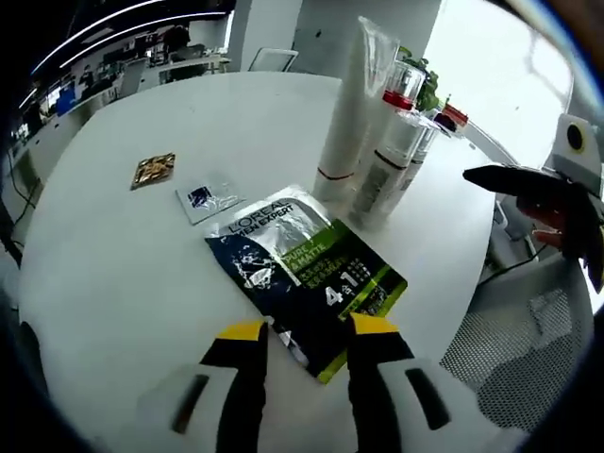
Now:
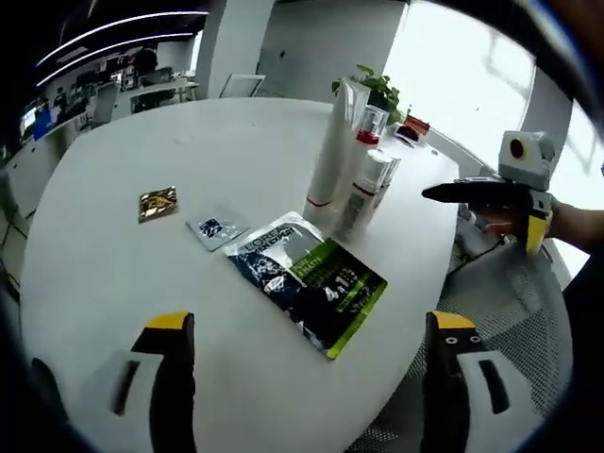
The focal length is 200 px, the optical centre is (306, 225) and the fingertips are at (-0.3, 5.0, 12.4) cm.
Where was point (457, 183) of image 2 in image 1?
[507, 167]
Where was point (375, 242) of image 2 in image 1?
[397, 231]
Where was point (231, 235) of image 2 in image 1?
[221, 206]
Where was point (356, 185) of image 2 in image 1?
[379, 154]
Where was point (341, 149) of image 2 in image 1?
[361, 108]
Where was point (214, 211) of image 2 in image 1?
[208, 178]
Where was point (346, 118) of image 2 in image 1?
[367, 68]
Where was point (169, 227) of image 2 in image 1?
[157, 196]
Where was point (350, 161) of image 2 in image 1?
[373, 126]
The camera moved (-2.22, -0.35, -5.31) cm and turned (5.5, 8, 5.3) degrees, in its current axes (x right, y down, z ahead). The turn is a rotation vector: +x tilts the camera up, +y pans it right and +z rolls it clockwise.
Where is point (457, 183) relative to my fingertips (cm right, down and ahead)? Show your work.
Match in image 1: (507, 167)
Lens distortion: too large to triangulate
Depth by eye ~ 19.6 cm
Right of the camera ~ 19.2 cm
Down from the camera ~ -5.3 cm
Offset = (right, down, depth) - fingertips = (19.2, -5.3, 19.6) - (-0.3, 5.0, 12.4) = (19.5, -10.3, 7.2) cm
Between the fingers? no
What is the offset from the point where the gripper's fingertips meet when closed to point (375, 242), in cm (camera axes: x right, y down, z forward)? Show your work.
Match in image 1: (397, 231)
Lens distortion: small
Corrected for the turn = (397, 231) rotated by (-5.5, -8, -5.3) degrees = (367, 243)
Shift in x = 367 - 375 = -8 px, too small to triangulate
Depth by eye ~ 28.2 cm
Right of the camera ~ 10.1 cm
Down from the camera ~ 2.4 cm
Offset = (right, down, depth) - fingertips = (10.1, 2.4, 28.2) - (-0.3, 5.0, 12.4) = (10.4, -2.6, 15.8) cm
Between the fingers? no
